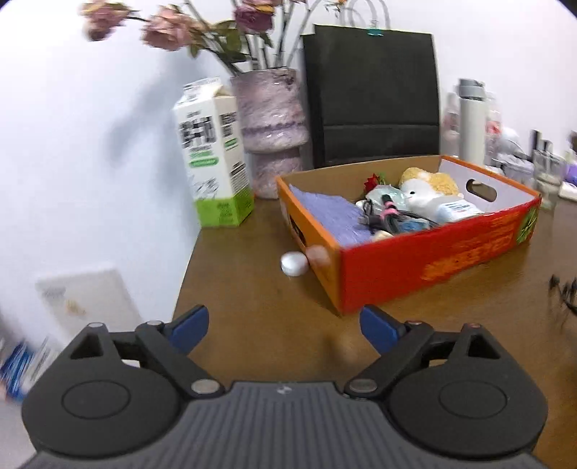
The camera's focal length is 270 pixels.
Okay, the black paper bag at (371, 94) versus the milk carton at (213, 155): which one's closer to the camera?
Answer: the milk carton
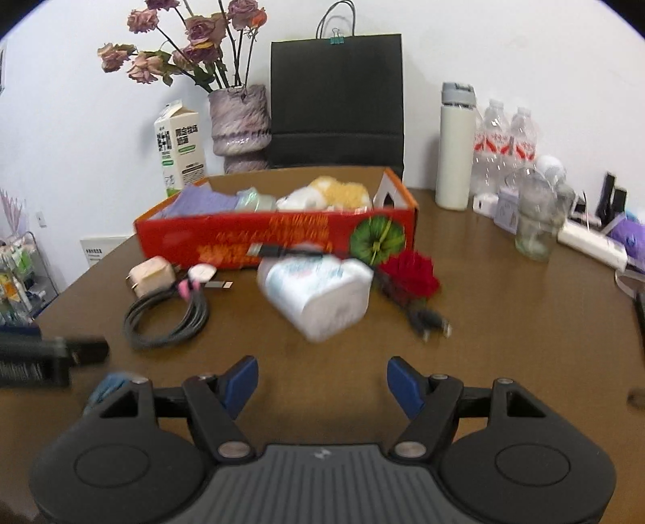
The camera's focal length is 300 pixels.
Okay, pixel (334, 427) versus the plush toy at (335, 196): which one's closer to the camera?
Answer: pixel (334, 427)
